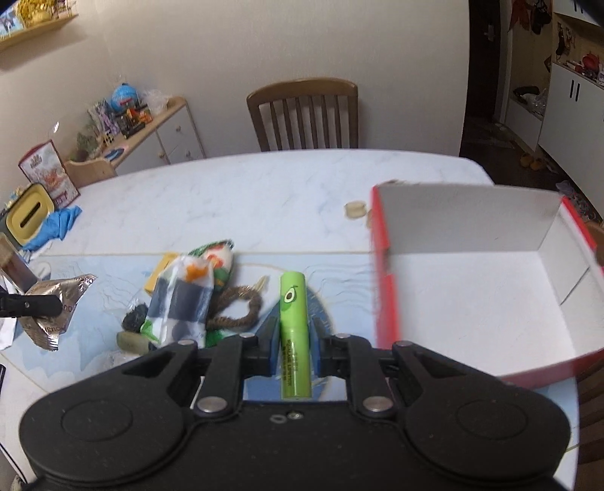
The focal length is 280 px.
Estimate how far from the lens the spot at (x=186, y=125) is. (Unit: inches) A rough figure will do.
45 inches, roughly.
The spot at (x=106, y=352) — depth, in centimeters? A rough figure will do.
Close to 32 centimeters.
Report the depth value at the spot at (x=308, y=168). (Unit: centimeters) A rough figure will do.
Its depth is about 54 centimeters.
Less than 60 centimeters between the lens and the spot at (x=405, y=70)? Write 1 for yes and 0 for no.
0
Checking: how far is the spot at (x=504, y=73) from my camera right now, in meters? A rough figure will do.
Somewhere near 1.75 meters.
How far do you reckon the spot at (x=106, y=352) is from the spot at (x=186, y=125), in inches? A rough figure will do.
Roughly 45 inches in a straight line.
